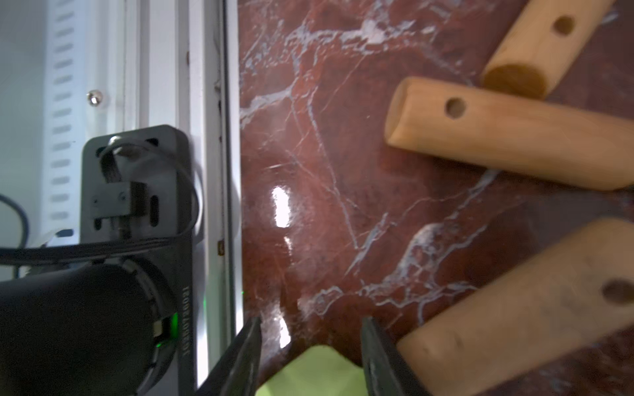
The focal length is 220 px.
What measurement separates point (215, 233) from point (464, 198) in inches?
4.96

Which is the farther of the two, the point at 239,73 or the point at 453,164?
the point at 239,73

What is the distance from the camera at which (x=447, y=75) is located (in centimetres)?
10.6

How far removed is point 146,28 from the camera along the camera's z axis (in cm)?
14.3

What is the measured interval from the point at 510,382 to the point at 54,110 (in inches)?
11.48

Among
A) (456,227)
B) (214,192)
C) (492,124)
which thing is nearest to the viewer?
(492,124)

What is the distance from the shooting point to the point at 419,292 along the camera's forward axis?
102mm

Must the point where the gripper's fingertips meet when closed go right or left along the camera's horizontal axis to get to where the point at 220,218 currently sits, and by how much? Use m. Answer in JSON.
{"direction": "left", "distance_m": 0.051}

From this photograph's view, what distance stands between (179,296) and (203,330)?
2.2 cm

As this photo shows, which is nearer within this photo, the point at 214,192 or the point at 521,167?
the point at 521,167

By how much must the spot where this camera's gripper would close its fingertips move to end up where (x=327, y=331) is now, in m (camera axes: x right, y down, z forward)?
(0.007, 0.010, 0.014)

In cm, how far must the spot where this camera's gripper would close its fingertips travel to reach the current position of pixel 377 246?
4.5

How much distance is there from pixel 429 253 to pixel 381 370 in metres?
0.053

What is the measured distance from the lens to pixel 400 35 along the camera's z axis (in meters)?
0.112

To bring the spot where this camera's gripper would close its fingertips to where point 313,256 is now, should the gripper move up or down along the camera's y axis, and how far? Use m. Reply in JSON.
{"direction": "up", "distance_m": 0.023}

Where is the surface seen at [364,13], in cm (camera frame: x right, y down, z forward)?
(2.9, -9.1, 11.7)

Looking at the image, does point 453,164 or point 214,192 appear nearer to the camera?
point 453,164

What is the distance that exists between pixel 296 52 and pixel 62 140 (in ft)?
0.533

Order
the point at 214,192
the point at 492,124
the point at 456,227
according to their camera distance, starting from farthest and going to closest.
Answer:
the point at 214,192, the point at 456,227, the point at 492,124

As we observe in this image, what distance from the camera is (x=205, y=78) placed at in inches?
5.26

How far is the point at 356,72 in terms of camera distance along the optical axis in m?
0.116

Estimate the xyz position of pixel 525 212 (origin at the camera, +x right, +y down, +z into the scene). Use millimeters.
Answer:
(93, 5, 96)

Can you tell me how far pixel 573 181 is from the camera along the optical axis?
8.4cm

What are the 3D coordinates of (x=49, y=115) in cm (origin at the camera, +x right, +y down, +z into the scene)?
(-17.7, -5.3, 15.0)

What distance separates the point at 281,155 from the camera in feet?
0.397

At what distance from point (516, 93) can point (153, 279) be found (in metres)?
0.177

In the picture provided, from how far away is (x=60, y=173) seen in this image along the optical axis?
0.145 metres
